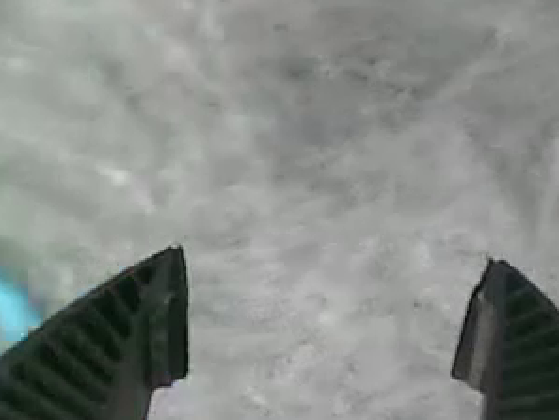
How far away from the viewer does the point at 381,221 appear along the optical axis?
0.154 metres

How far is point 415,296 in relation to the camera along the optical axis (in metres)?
0.160

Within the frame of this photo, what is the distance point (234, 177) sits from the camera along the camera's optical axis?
0.493 ft

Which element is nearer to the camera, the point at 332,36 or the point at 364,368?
the point at 332,36

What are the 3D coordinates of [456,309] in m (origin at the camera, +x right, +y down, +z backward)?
(0.033, 0.019, -0.162)

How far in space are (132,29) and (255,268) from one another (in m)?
0.049

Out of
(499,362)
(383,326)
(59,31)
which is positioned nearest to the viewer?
(499,362)

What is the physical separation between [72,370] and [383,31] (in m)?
0.074

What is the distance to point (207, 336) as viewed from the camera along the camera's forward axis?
163mm

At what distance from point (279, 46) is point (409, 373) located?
69 millimetres

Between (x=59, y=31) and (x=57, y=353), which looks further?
(x=59, y=31)

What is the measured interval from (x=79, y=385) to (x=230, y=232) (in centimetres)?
5.3

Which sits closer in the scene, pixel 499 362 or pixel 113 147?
pixel 499 362

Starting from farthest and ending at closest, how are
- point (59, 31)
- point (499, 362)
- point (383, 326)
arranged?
1. point (383, 326)
2. point (59, 31)
3. point (499, 362)

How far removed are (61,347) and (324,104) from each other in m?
0.061

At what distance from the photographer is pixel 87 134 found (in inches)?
5.77

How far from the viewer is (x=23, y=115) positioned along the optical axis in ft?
0.476

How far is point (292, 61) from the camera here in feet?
0.466

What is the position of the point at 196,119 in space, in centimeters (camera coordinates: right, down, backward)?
(-1.4, -1.6, -14.6)

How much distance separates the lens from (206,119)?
14.6cm

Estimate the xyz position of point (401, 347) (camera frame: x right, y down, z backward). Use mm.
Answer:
(23, 26, -165)

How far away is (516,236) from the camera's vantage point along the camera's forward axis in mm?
156

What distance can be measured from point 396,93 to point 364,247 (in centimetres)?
3.0
